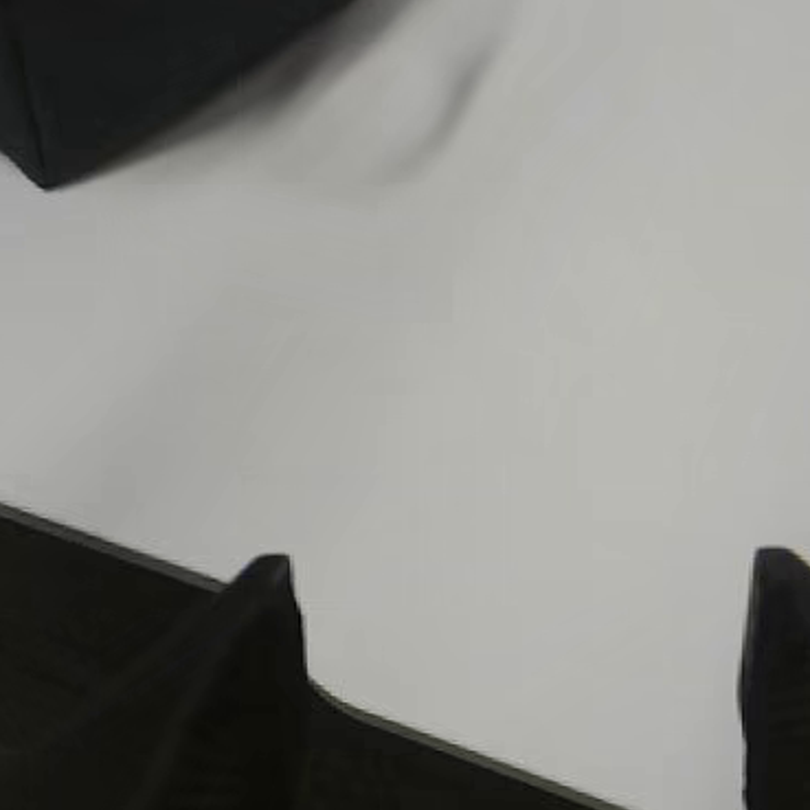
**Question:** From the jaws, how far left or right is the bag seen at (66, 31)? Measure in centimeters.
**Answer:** left by 17.1 centimeters

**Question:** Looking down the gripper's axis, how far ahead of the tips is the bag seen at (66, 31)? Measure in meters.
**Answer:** 0.357 meters

